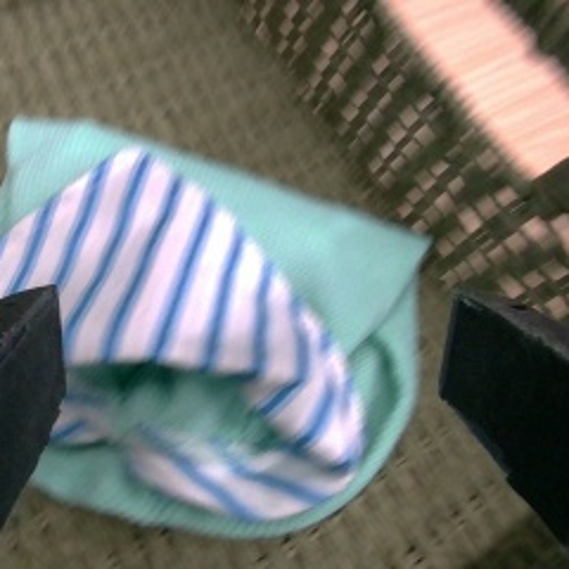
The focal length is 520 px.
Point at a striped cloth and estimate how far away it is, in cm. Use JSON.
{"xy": [209, 316], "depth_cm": 15.6}
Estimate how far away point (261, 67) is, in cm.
24.8
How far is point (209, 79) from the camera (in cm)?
24.3
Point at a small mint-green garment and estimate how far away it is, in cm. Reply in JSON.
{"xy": [347, 257], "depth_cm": 19.8}
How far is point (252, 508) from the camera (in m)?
0.169
